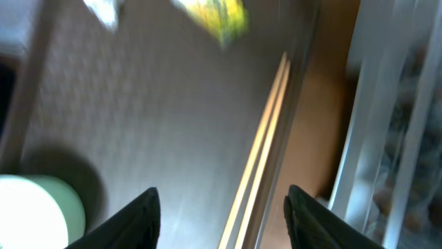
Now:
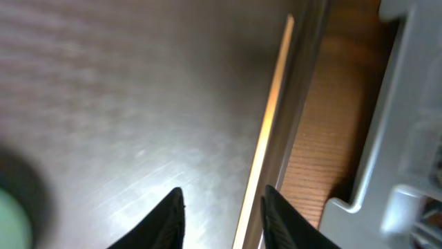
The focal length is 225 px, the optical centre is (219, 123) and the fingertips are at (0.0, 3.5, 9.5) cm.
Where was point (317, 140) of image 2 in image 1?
[304, 152]
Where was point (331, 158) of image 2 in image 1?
[315, 167]
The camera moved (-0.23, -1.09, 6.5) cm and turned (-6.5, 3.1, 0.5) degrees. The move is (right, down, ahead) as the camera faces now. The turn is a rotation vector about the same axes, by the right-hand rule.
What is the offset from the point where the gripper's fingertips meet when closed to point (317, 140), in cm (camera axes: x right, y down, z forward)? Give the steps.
In image 1: (304, 152)
Lens distortion: small
Corrected for the turn = (304, 152) rotated by (6.5, -3.1, -0.5) degrees = (290, 125)
Disparity in x = 290 − 317 = -27 px
Pixels from centre = 290 − 219 = 71 px
Depth = (focal length × move right − pixels from centre × move ahead) ÷ disparity = (225 × (-0.23) − 71 × 6.5) ÷ (-27) = (-51.75 − 461.5) ÷ (-27) = -513.25 ÷ (-27) = 19.0 cm
Right of the camera = (x − centre x) × depth ÷ focal length = (317 − 219) × 19.0 ÷ 225 = 8.3 cm
Down from the camera = (y − centre y) × depth ÷ focal length = (140 − 123) × 19.0 ÷ 225 = 1.4 cm
Offset = (right, down, depth) − fingertips = (8.3, 1.4, 19.0) − (0.0, 3.5, 9.5) = (8.3, -2.1, 9.5) cm
Would closing now pinch that exact spot? no
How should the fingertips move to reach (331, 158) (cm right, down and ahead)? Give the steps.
In image 1: (315, 167)
Lens distortion: small
Corrected for the turn = (315, 167) rotated by (6.5, -3.1, -0.5) degrees = (300, 140)
Disparity in x = 300 − 331 = -31 px
Pixels from centre = 300 − 219 = 81 px
Depth = (focal length × move right − pixels from centre × move ahead) ÷ disparity = (225 × (-0.23) − 81 × 6.5) ÷ (-31) = (-51.75 − 526.5) ÷ (-31) = -578.25 ÷ (-31) = 18.7 cm
Right of the camera = (x − centre x) × depth ÷ focal length = (331 − 219) × 18.7 ÷ 225 = 9.3 cm
Down from the camera = (y − centre y) × depth ÷ focal length = (158 − 123) × 18.7 ÷ 225 = 2.9 cm
Offset = (right, down, depth) − fingertips = (9.3, 2.9, 18.7) − (0.0, 3.5, 9.5) = (9.3, -0.6, 9.2) cm
Would closing now pinch that exact spot? no
